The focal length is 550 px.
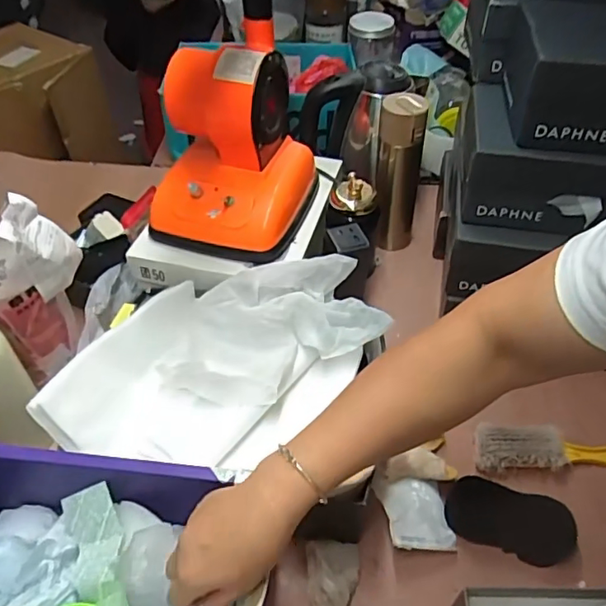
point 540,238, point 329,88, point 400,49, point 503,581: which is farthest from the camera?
point 400,49

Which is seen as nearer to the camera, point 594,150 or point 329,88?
point 594,150

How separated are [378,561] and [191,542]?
241mm

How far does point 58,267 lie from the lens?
2.013 ft

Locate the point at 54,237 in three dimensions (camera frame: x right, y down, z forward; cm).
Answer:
(-26.9, -7.1, 61.7)

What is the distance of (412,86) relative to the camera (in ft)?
2.833

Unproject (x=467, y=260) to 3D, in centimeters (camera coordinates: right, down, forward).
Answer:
(19.2, -5.0, 63.9)

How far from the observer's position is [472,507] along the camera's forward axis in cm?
58.4

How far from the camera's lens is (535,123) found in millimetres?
554

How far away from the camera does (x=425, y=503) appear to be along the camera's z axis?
0.596 m

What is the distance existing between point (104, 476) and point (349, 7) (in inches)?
40.38

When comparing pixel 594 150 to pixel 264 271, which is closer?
pixel 594 150

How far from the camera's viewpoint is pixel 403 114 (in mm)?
736

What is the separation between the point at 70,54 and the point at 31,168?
61.4cm

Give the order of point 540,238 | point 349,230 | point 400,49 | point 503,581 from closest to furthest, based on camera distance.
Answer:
point 503,581 < point 540,238 < point 349,230 < point 400,49

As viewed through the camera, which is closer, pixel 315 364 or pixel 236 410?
pixel 236 410

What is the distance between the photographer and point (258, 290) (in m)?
0.654

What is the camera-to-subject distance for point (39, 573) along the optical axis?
1.565ft

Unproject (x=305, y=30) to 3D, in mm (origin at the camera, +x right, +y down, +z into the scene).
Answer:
(6, -577, 1179)

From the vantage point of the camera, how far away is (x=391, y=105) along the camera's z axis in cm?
74.8

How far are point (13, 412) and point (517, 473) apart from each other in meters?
0.553

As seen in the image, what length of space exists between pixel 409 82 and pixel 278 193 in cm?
30.1

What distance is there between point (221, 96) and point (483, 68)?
1.066 ft
